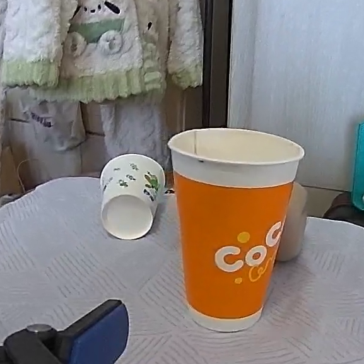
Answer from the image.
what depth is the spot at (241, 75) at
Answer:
About 110.6 cm
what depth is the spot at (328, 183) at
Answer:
About 110.4 cm
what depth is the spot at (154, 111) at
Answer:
About 121.0 cm
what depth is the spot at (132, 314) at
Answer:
About 35.0 cm
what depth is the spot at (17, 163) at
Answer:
About 161.3 cm
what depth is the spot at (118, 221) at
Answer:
About 46.3 cm
